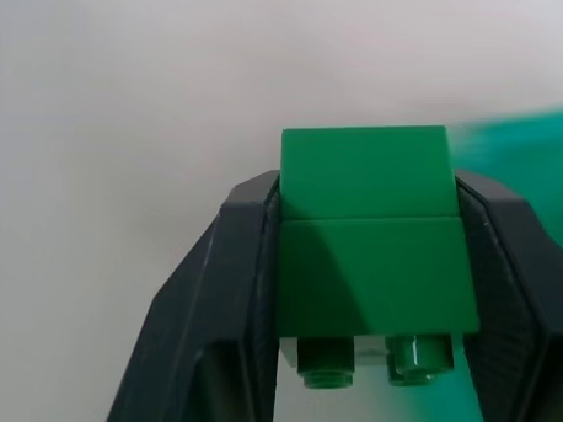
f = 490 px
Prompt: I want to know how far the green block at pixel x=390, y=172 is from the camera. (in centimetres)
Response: 8.5 cm

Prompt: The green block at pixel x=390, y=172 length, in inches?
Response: 1.2 in

